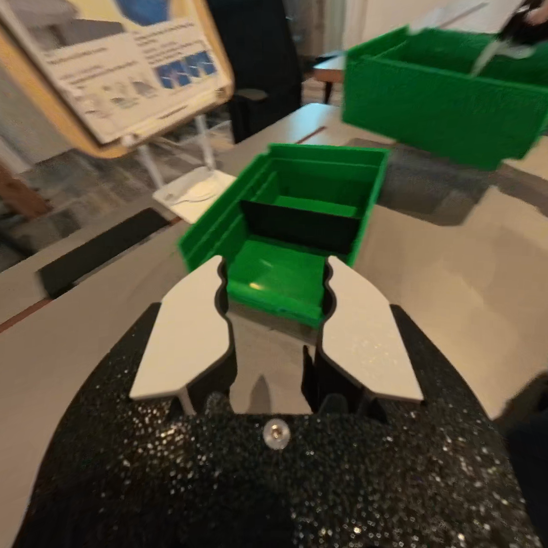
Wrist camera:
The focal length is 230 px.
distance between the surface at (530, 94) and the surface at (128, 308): 59 cm
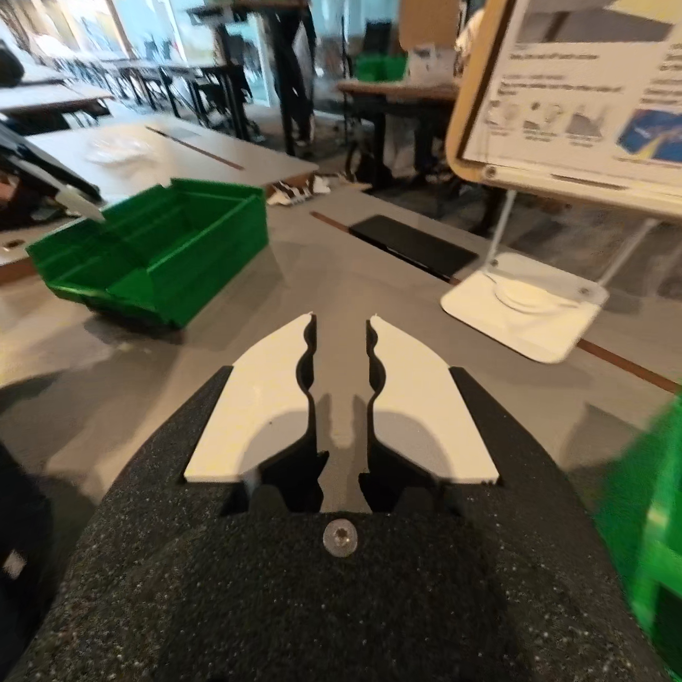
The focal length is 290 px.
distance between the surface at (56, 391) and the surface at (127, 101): 704 cm
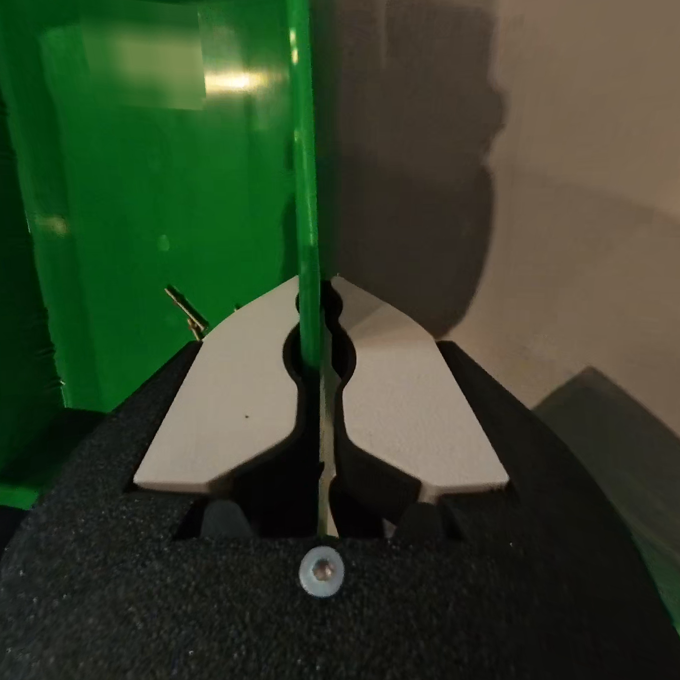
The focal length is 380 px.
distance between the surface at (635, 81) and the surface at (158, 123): 22 cm
